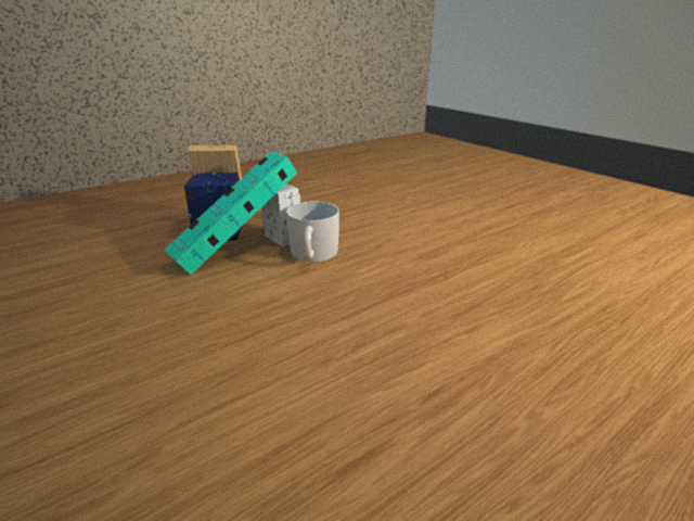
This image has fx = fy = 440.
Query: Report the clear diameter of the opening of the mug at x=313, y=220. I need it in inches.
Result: 2.9 inches
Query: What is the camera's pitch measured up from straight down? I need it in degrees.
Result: 62 degrees
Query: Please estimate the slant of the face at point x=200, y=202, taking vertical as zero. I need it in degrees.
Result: 0 degrees
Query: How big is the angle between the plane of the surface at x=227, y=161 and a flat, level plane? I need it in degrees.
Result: 76 degrees
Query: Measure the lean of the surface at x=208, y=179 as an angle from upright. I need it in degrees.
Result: 90 degrees
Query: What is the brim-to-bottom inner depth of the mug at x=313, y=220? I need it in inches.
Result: 2.3 inches
